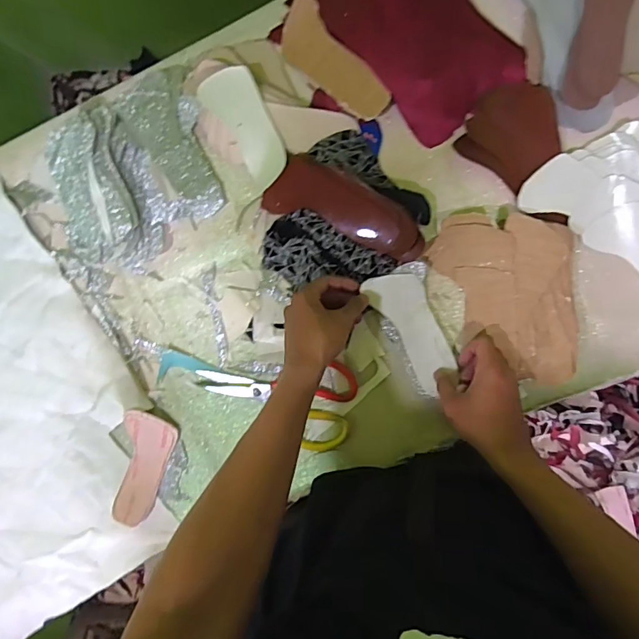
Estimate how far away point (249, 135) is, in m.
0.56
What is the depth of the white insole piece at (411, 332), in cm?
57.3
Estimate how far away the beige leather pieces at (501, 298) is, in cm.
55.5
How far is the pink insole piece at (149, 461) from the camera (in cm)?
63.1
